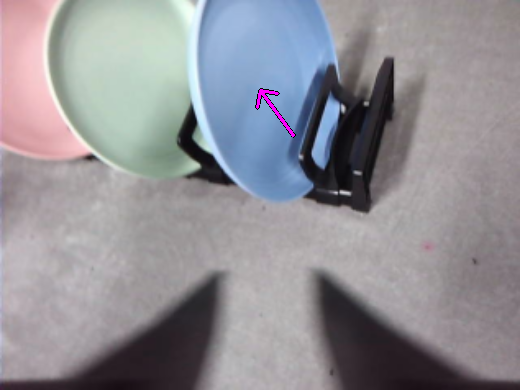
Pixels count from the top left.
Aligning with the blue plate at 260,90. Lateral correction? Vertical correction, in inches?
0.2 inches to the left; 1.6 inches up
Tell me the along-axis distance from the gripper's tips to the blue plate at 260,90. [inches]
8.7 inches
